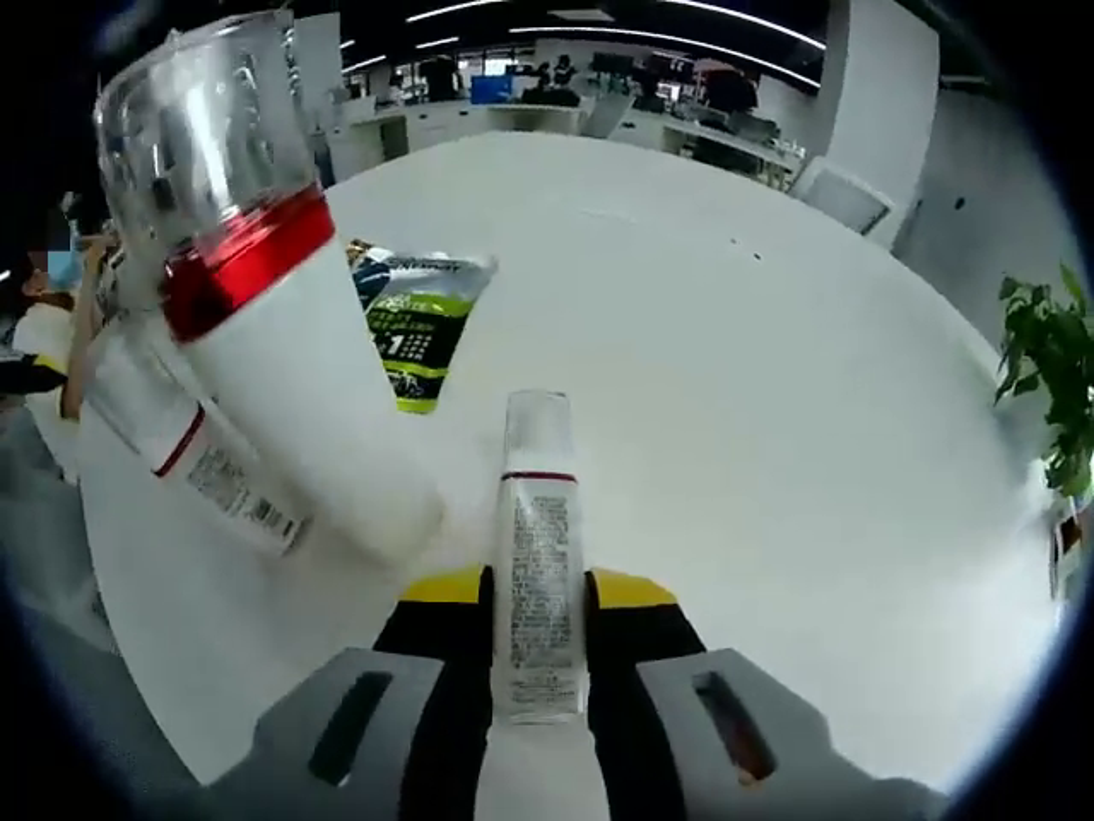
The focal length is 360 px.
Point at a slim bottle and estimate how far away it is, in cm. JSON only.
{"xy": [537, 565], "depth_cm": 10.1}
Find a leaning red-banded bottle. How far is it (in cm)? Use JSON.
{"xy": [257, 325], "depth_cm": 4.6}
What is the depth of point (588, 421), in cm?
17.8
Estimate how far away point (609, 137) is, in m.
1.414
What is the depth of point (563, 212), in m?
0.348
